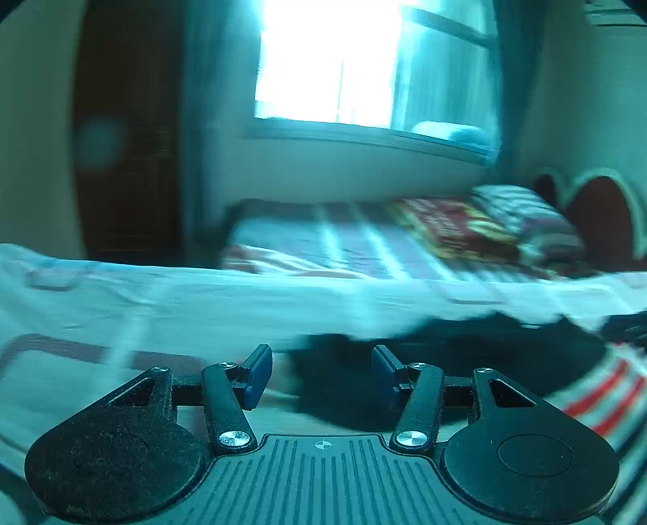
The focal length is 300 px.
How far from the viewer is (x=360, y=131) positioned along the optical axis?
5.231ft

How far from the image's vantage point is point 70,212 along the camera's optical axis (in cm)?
143.0

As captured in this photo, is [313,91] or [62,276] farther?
[313,91]

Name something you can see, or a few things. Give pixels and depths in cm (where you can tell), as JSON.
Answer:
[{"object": "white sheet", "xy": [201, 307], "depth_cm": 28.5}, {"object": "dark small garment", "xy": [464, 359]}, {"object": "striped cover", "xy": [343, 241], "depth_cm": 126.3}, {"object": "dark wardrobe", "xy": [125, 140], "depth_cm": 135.5}, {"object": "bright window", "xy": [331, 60]}, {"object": "patterned red blanket", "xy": [452, 225], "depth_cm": 123.5}]

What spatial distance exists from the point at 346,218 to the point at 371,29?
1.244 m

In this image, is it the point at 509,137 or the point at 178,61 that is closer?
the point at 178,61

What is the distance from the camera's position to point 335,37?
4.519 feet

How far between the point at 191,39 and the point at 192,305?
155.6 centimetres

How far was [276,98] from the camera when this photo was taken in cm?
152.1

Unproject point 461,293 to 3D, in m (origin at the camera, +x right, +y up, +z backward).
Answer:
(0.185, -0.016, -0.369)

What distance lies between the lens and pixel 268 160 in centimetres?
158.2

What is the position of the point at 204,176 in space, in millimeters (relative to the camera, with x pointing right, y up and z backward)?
(-604, 551, -1441)

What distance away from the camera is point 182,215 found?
60.59 inches

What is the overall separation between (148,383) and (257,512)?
0.059 metres

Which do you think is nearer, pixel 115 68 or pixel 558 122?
pixel 115 68

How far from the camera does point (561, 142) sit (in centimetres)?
145.1

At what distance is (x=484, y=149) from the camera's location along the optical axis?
1762 mm

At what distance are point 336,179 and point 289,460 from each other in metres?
1.756
